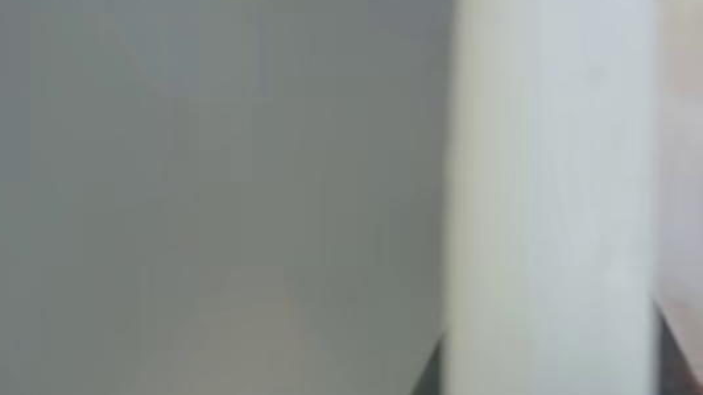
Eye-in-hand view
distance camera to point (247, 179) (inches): 8
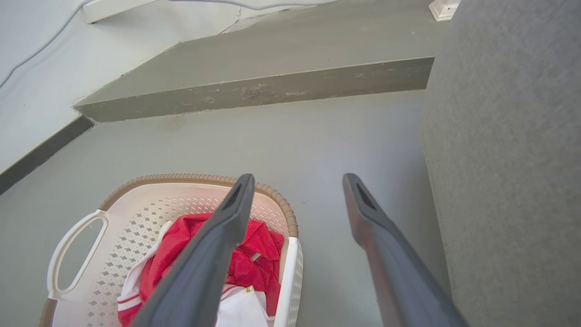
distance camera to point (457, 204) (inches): 7
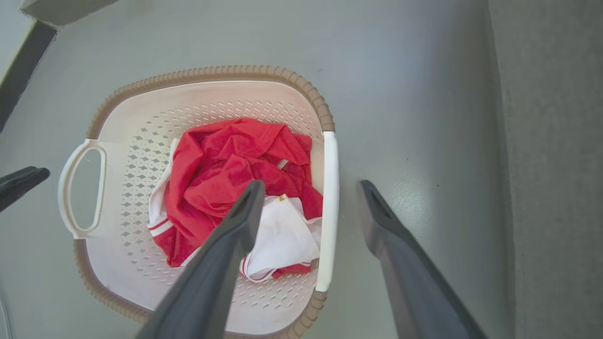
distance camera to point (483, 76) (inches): 10
